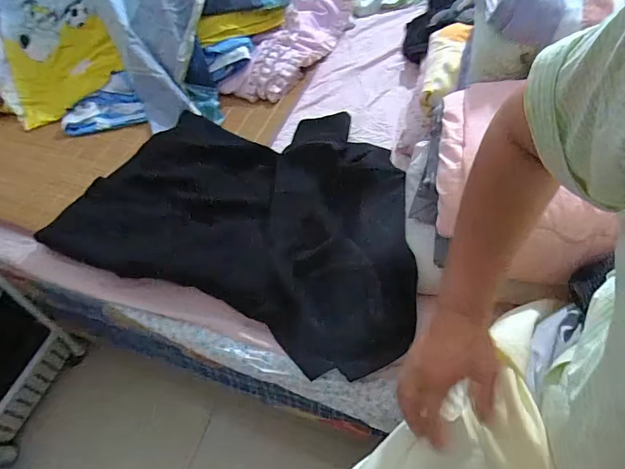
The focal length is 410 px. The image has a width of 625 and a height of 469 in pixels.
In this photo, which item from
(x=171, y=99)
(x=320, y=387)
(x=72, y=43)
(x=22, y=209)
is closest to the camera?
(x=320, y=387)

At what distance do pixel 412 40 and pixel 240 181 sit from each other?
24.21 inches

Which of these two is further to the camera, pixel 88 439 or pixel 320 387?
pixel 88 439

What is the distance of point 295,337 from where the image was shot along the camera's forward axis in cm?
63.5

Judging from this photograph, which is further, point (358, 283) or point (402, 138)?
point (402, 138)

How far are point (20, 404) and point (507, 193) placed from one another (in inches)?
42.18

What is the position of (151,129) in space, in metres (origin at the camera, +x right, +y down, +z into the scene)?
(-0.357, -0.233, 0.920)

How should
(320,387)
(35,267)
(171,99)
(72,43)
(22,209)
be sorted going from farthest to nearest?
1. (72,43)
2. (171,99)
3. (22,209)
4. (35,267)
5. (320,387)

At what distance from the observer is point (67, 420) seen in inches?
39.90

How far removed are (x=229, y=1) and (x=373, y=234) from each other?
65.8 centimetres

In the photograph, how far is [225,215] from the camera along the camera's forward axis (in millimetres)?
734

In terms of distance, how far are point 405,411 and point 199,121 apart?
2.373 feet

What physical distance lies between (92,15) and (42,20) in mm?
127

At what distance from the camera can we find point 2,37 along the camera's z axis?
0.987m

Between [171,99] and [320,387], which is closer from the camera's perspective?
[320,387]

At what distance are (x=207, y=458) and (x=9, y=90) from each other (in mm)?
1080

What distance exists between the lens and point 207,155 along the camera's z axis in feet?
2.717

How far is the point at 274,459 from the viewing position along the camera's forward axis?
4.036 ft

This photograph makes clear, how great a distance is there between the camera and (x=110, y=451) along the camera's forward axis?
106.2 cm

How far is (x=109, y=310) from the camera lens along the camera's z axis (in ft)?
2.297

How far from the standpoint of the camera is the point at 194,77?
3.139ft

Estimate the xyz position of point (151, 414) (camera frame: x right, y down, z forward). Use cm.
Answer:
(-44.3, 49.5, 114.0)

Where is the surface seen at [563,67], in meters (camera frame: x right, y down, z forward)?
(0.167, -0.111, 0.276)
